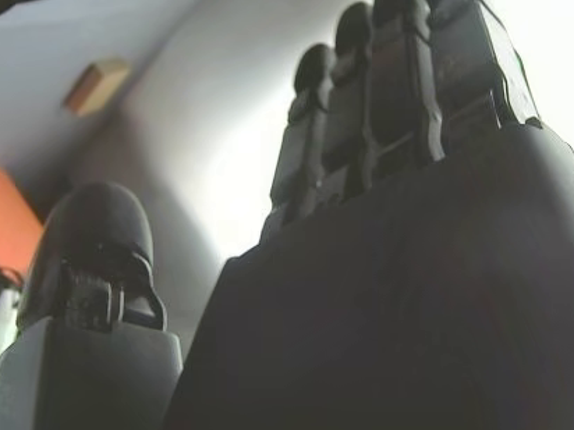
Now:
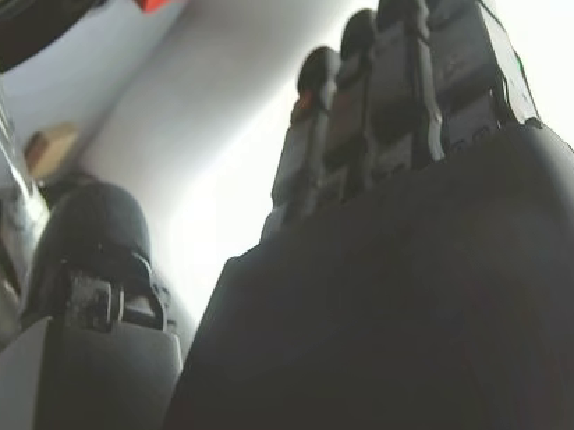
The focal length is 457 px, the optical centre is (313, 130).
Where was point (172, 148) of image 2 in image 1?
[219, 91]
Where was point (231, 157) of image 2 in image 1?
[280, 104]
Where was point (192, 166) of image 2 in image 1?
[239, 111]
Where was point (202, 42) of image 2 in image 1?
out of view
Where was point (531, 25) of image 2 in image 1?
out of view
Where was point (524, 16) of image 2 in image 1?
out of view
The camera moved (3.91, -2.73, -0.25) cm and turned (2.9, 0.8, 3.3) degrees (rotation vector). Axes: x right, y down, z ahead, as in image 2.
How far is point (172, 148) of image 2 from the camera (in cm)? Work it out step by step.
In image 1: (219, 91)
Lens distortion: small
Corrected for the turn = (219, 91) rotated by (-2.9, -0.8, -3.3) degrees = (211, 120)
Disparity in x = 211 − 172 = 39 px
Pixels from centre = 211 − 313 = -102 px
Depth = (focal length × move right − pixels from centre × move ahead) ÷ disparity = (457 × 3.91 − (-102) × (-0.25)) ÷ 39 = (1786.87 − 25.5) ÷ 39 = 1761.37 ÷ 39 = 45.2 cm
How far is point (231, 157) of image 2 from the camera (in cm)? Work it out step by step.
In image 1: (280, 104)
Lens distortion: small
Corrected for the turn = (280, 104) rotated by (-2.9, -0.8, -3.3) degrees = (273, 129)
Disparity in x = 273 − 231 = 42 px
Pixels from centre = 273 − 313 = -40 px
Depth = (focal length × move right − pixels from centre × move ahead) ÷ disparity = (457 × 3.91 − (-40) × (-0.25)) ÷ 42 = (1786.87 − 10) ÷ 42 = 1776.87 ÷ 42 = 42.3 cm
